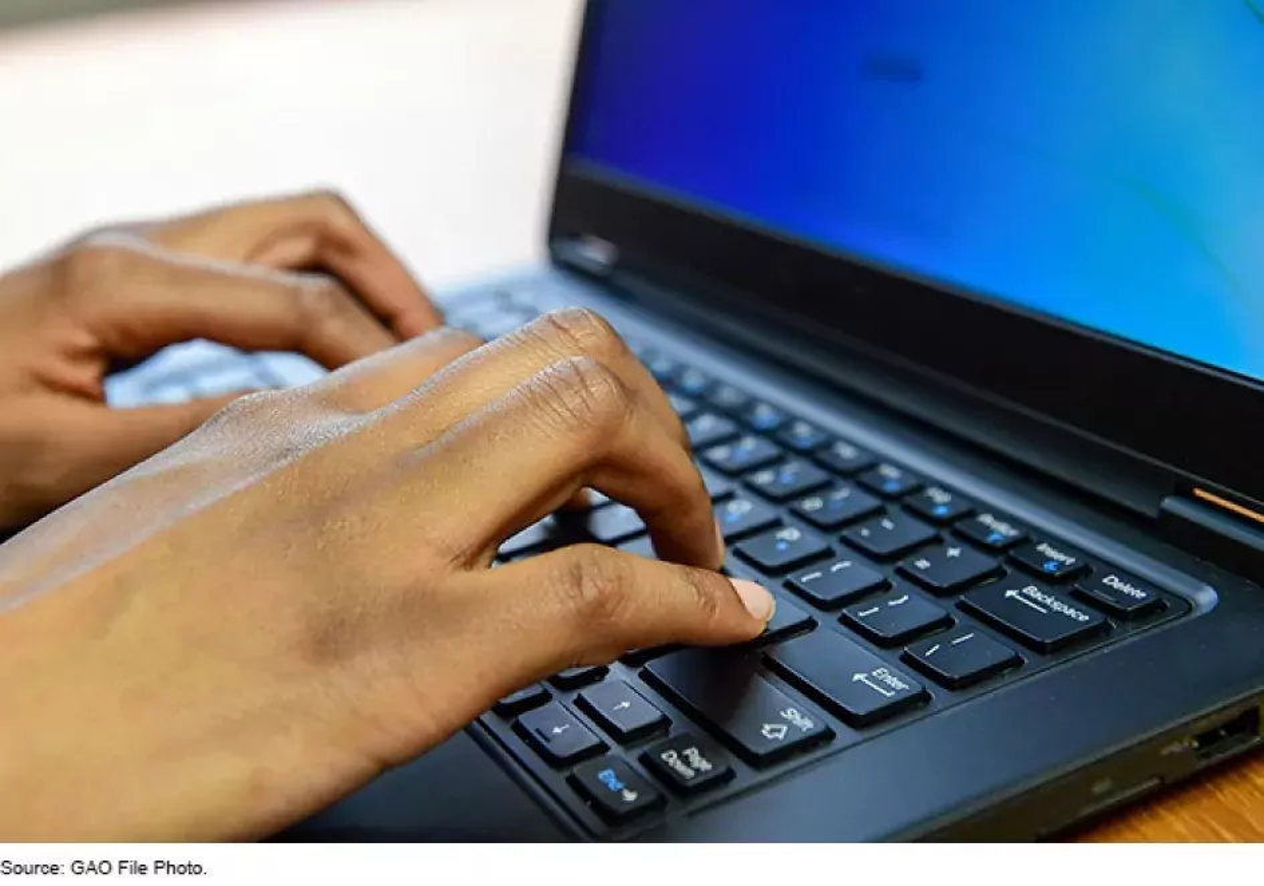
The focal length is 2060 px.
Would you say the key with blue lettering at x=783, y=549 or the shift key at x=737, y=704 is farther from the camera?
the key with blue lettering
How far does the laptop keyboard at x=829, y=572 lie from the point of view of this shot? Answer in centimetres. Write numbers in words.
thirty-six centimetres
